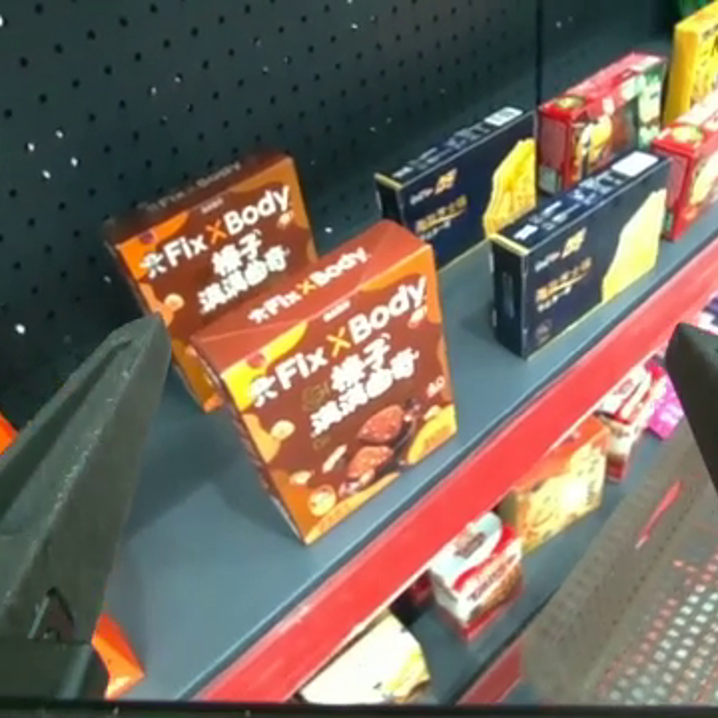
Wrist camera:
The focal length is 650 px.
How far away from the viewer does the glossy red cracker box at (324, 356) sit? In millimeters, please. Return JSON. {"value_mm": 362}
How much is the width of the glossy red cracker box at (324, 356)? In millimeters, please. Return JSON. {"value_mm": 142}
